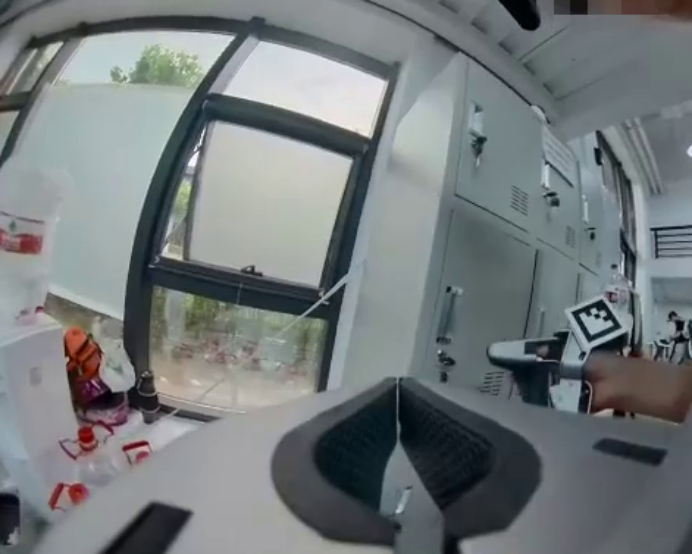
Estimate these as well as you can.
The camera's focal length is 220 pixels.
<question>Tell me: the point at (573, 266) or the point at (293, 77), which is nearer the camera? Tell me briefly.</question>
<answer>The point at (573, 266) is nearer the lens.</answer>
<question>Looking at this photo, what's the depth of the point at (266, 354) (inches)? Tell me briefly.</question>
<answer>44.7 inches.</answer>
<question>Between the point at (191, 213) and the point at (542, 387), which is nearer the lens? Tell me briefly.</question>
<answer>The point at (542, 387) sits closer.</answer>
